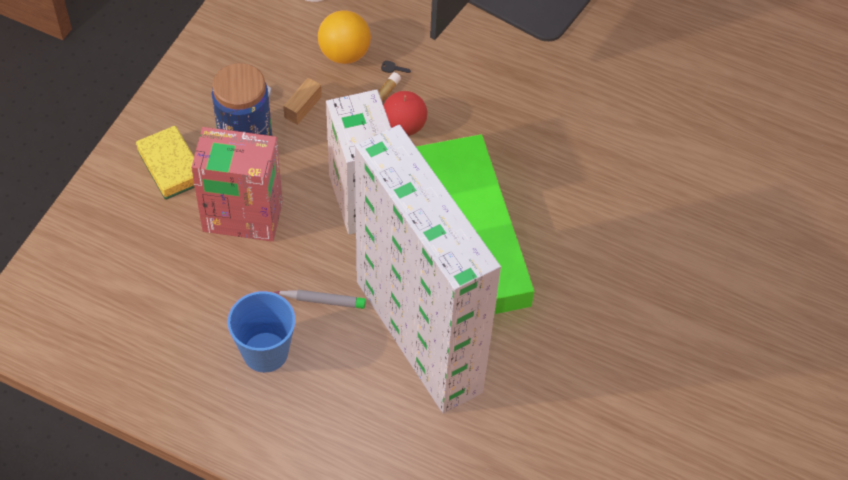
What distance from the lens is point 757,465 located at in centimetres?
178.6

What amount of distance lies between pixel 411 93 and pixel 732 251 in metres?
0.47

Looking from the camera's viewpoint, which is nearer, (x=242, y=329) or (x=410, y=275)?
(x=410, y=275)

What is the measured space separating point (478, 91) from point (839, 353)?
601 millimetres

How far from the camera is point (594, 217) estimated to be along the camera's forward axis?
1.97 m

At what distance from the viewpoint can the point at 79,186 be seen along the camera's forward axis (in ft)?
6.46

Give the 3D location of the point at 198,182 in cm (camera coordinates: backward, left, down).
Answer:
(-183.9, 27.8, -7.1)

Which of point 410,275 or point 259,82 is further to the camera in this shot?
point 259,82

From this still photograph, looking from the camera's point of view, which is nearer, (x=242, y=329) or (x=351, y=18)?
(x=242, y=329)

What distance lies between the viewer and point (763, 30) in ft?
7.05

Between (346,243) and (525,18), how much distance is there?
45.1 centimetres

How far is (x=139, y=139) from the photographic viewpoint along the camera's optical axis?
201.3cm

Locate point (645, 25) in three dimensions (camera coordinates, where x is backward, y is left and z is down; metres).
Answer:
(-2.146, -0.319, -0.309)

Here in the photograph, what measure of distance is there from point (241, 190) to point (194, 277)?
0.14 m

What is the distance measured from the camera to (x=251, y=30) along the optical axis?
212.0 centimetres

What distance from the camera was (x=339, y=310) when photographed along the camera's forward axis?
188.2 centimetres

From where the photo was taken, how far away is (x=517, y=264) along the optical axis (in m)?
1.88
